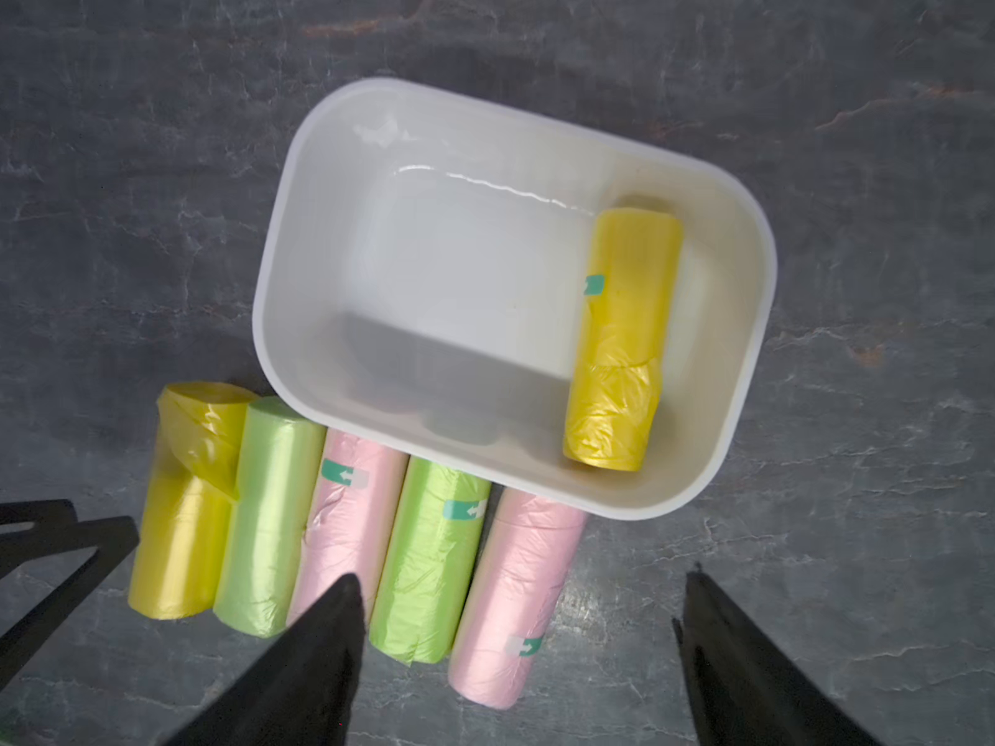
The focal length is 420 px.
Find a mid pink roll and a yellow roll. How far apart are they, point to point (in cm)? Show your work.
Mid pink roll: pixel (339, 549), depth ≈ 24.1 cm
Yellow roll: pixel (621, 362), depth ≈ 21.7 cm
Offset across the image ≈ 18.6 cm
Depth offset = 24.1 - 21.7 = 2.4 cm
Total distance = √(offset across the image² + depth offset²) = √(18.6² + 2.4²) = 18.8 cm
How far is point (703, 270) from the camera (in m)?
0.26
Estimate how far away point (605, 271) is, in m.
0.22
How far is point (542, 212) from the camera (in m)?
0.27
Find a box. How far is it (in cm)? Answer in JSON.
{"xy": [334, 161], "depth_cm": 23.5}
